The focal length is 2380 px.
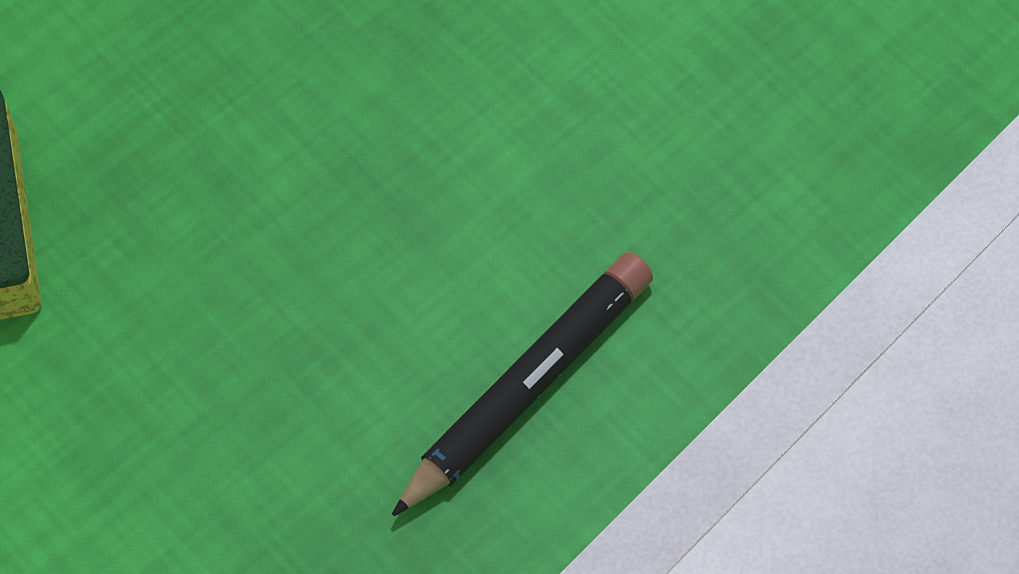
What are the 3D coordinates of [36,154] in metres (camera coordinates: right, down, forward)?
(-0.148, -0.041, 0.743)

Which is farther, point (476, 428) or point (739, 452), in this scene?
point (476, 428)

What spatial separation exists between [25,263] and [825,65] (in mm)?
257

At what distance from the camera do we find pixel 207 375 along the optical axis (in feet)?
2.329

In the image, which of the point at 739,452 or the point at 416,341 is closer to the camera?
the point at 739,452

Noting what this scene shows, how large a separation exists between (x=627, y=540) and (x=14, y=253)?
1.231 ft

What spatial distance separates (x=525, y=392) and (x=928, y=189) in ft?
0.476

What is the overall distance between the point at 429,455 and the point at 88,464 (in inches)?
3.99

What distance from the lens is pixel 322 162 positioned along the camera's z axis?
0.741 meters

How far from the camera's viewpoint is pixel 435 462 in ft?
2.246

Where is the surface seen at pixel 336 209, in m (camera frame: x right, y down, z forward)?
(-0.053, -0.024, 0.734)

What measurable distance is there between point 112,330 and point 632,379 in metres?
0.157

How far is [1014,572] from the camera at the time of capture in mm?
362

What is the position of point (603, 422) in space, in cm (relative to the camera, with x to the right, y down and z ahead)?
(2.8, 4.0, 70.3)

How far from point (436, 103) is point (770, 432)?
0.393m

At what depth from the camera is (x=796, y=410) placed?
14.68 inches

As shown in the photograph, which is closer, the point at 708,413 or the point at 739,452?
the point at 739,452

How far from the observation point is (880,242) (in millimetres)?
728

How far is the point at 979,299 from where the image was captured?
38.2cm

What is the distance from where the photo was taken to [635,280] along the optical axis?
71.1 centimetres

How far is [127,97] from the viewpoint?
0.752m
